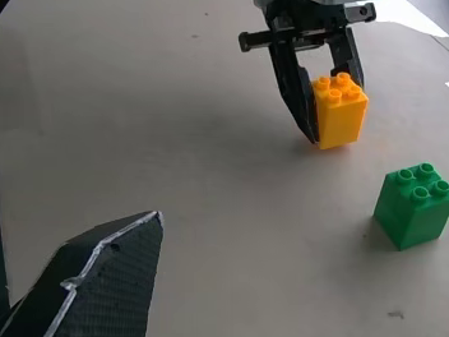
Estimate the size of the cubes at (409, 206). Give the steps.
Actual size ≈ 4.8 cm
Edges: (381, 229), (444, 181)
Apparent size = √((444 − 381)² + (229 − 181)²) = 79 px
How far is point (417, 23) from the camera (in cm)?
50.2
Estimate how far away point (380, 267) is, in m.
0.288
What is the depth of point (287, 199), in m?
0.317
